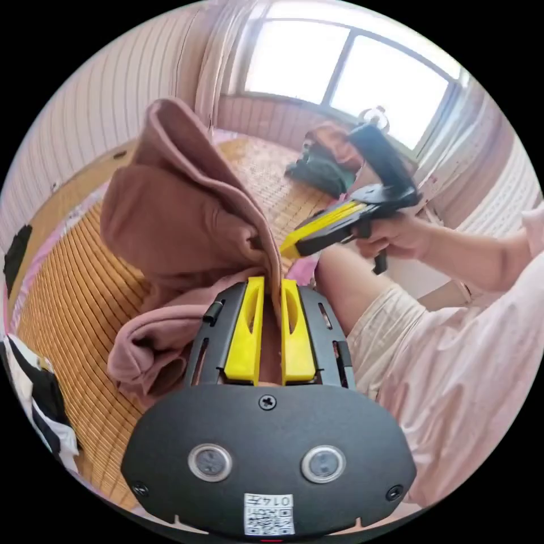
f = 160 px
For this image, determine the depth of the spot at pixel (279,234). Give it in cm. That's 42.3 cm.
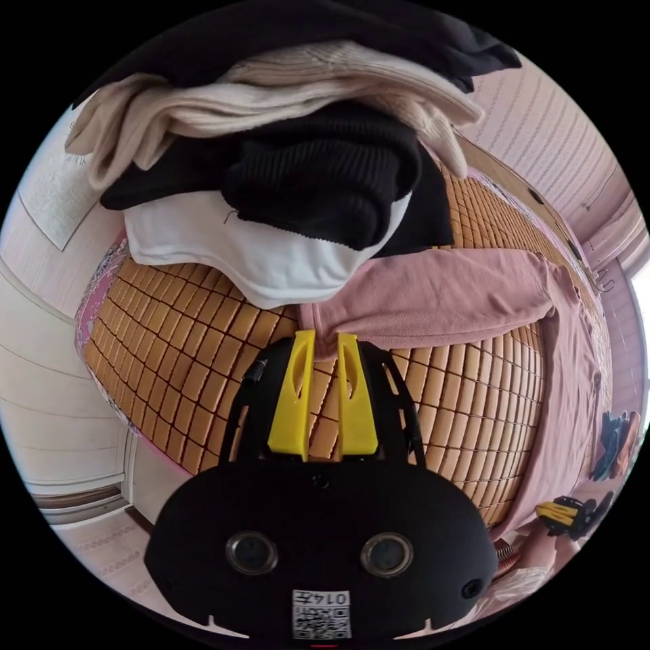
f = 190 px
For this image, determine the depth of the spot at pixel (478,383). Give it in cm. That's 18.6 cm.
